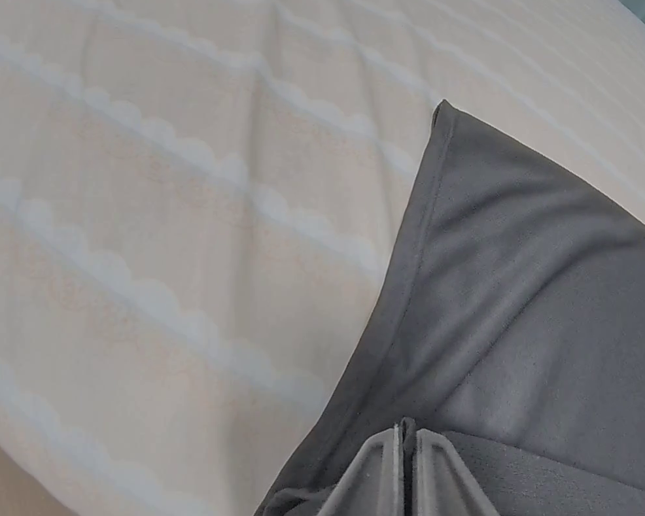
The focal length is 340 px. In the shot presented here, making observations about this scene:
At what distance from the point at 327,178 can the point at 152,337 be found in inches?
4.90

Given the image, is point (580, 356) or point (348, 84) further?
point (348, 84)

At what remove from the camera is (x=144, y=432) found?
0.452 feet

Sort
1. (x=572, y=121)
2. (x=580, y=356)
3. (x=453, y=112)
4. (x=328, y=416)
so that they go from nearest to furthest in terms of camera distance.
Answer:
(x=328, y=416)
(x=580, y=356)
(x=453, y=112)
(x=572, y=121)

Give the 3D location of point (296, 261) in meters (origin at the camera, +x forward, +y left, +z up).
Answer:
(0.178, 0.013, -0.002)

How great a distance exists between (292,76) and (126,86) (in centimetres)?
11.0

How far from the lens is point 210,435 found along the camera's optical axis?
14.2cm

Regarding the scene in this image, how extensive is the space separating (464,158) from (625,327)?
7.04 inches

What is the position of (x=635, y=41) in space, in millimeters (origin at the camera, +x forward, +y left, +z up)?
(476, -675, 515)

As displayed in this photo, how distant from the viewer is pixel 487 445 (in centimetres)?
14.0

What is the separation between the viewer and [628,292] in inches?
7.84

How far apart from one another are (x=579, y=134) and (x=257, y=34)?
31.1 cm

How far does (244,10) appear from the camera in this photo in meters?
0.245

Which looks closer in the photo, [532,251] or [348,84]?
[532,251]

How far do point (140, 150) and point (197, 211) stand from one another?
5.5 centimetres

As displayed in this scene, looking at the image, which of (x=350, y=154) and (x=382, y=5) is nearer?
(x=350, y=154)

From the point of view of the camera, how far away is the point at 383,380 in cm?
15.4

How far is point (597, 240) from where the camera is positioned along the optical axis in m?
0.211

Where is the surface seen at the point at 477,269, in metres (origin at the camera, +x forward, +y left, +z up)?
(0.186, -0.091, -0.006)

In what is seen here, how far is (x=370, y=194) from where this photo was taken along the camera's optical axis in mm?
199

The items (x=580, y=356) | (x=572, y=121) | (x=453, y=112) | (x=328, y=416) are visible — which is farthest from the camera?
(x=572, y=121)

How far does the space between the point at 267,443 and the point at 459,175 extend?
192 mm

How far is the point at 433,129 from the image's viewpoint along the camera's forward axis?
0.220 m
